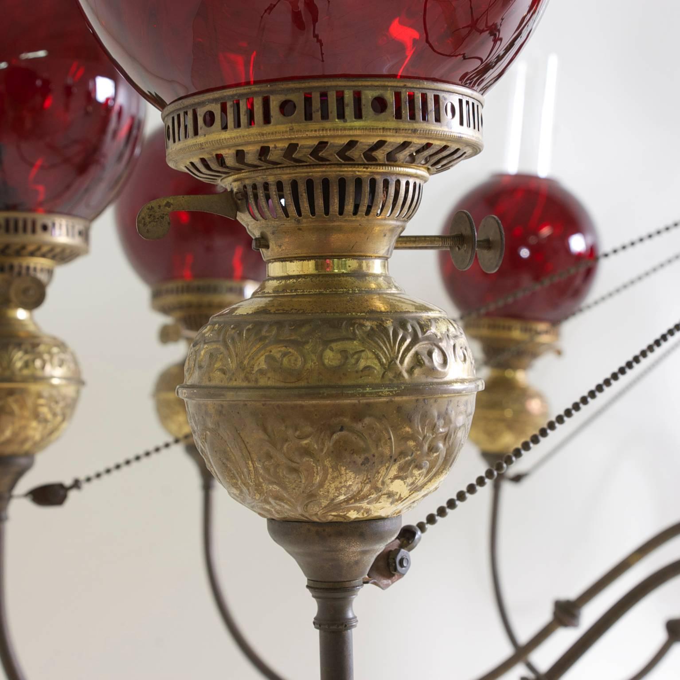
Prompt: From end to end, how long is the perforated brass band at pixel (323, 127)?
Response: 10.0 cm

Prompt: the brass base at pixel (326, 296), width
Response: 10.2 cm

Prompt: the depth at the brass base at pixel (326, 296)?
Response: 50.2 cm

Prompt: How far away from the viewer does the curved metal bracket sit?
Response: 52.8 cm

